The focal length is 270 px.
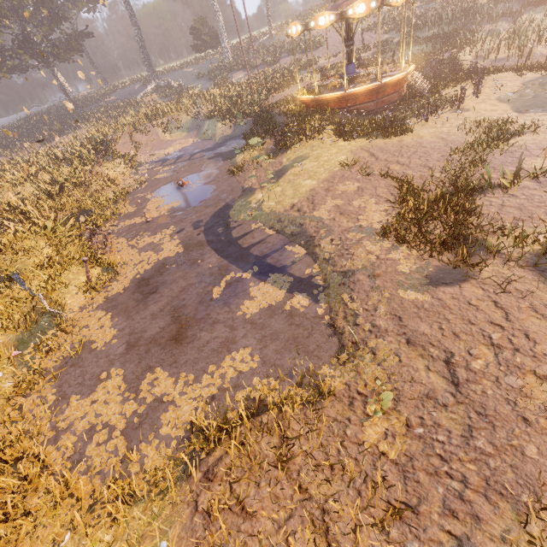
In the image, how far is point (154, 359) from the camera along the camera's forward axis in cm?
681

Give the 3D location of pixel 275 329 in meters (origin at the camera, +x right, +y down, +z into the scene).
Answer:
(0.05, 1.36, 6.62)

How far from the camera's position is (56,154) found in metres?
23.1

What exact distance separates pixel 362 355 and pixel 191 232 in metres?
8.69

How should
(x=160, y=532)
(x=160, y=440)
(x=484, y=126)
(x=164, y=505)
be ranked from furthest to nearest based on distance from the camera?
1. (x=484, y=126)
2. (x=160, y=440)
3. (x=164, y=505)
4. (x=160, y=532)

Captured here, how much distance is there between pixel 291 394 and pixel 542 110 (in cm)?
1538

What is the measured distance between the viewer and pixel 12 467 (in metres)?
5.52

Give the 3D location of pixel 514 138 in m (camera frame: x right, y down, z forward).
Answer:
(8.81, -4.91, 9.98)

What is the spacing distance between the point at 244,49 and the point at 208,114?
34580 millimetres

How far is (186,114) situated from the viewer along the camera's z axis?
26.7 meters

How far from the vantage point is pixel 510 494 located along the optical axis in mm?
3238

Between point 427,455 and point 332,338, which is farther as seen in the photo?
point 332,338

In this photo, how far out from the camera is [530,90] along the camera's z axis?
13.4 m

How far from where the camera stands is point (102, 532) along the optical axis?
13.7 feet

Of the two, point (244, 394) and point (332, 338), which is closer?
point (244, 394)

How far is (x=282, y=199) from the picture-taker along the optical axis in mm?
11102

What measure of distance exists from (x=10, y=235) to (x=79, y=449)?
10.3m

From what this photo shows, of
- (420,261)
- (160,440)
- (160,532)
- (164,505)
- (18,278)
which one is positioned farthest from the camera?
(18,278)

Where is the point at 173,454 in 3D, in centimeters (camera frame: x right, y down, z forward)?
(-181, 329, 497)

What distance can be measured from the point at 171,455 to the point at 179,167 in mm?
18545

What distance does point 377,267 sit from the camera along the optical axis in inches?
263

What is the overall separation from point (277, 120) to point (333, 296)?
14.7 m

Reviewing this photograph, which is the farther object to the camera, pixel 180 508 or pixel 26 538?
pixel 26 538
